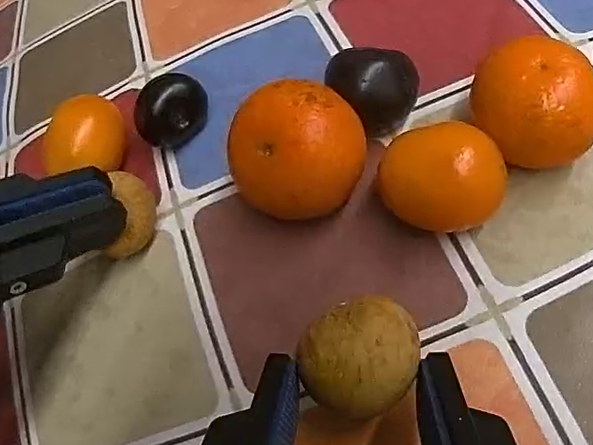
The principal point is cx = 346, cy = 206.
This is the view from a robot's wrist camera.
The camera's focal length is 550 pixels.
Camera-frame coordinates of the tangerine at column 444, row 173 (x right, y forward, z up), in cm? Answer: 2.3, 14.2, 1.3
